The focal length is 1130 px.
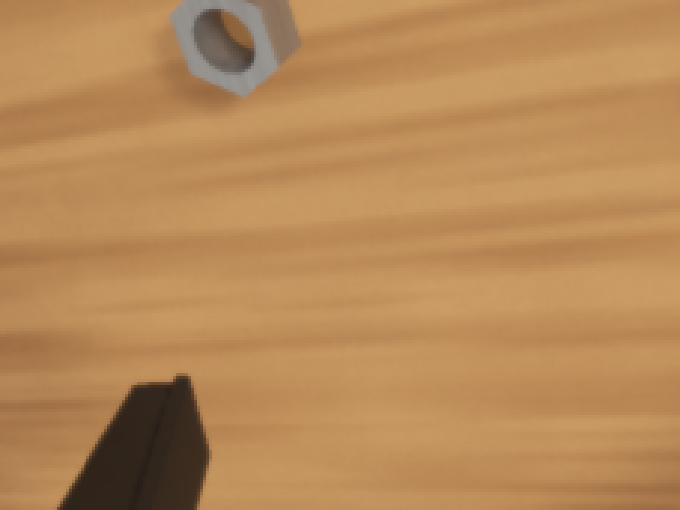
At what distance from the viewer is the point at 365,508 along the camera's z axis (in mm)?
146

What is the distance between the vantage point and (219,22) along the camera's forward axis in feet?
0.364

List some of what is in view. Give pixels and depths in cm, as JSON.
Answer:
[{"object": "nut", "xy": [219, 43], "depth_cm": 11.0}]

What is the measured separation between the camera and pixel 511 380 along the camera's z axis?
122 mm

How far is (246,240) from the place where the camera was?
0.127m

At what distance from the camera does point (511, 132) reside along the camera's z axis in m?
0.105

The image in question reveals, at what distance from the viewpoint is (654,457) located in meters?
0.120
